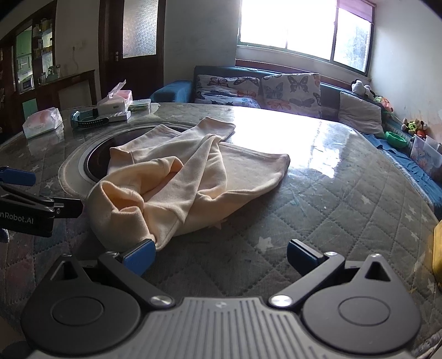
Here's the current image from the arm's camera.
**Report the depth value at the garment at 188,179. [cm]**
24.5 centimetres

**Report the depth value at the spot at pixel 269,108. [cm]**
181.8 centimetres

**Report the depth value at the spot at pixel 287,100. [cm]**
179.8 centimetres

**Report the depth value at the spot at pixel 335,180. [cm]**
31.7 centimetres

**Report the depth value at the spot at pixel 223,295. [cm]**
16.0 centimetres

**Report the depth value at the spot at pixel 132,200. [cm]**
18.1 centimetres

